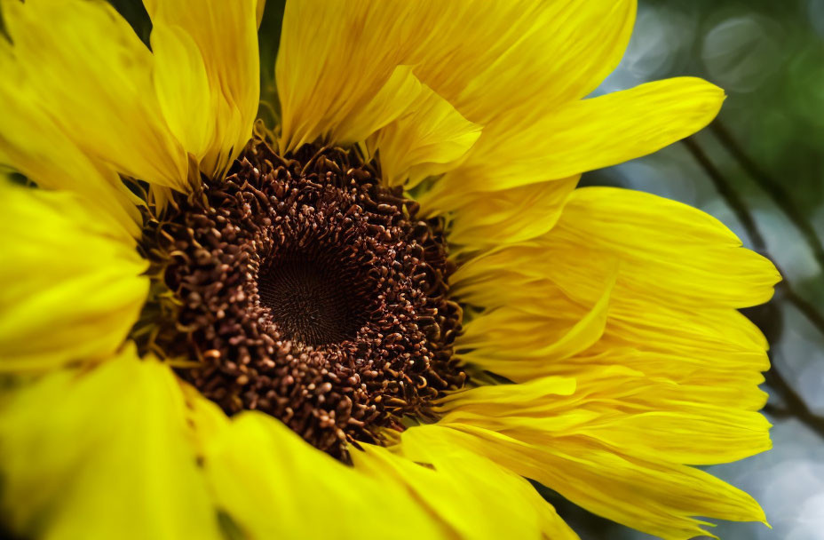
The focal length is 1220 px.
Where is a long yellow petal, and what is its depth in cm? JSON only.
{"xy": [586, 136], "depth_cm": 26.6}
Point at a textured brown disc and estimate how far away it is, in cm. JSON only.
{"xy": [306, 297], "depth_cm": 28.2}
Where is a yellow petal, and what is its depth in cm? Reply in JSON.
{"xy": [617, 415], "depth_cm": 25.7}
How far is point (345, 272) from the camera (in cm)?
29.0
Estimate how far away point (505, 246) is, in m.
0.283
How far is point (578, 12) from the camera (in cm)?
26.4
